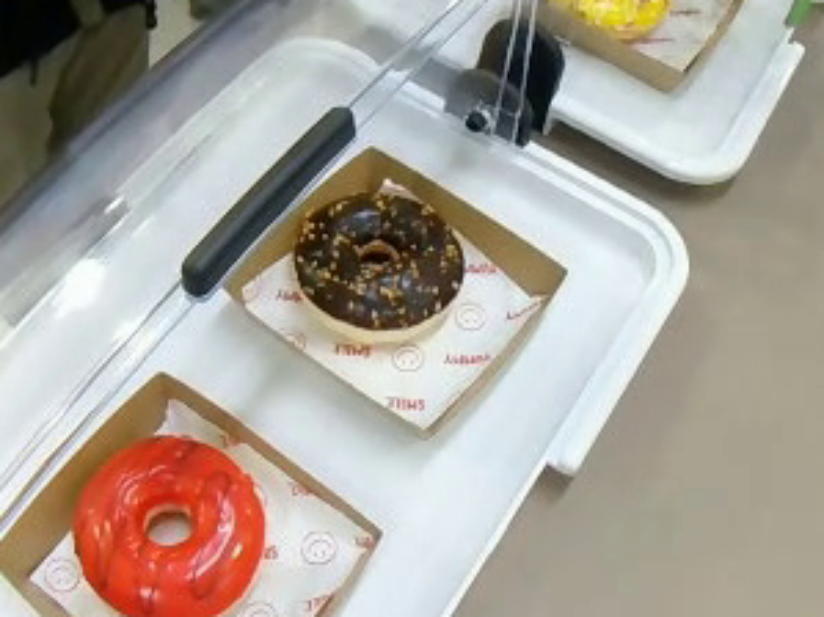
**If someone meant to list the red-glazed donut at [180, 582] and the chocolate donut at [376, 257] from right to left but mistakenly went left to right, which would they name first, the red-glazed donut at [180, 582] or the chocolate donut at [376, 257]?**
the red-glazed donut

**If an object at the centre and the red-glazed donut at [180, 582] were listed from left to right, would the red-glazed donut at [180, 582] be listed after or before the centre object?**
before

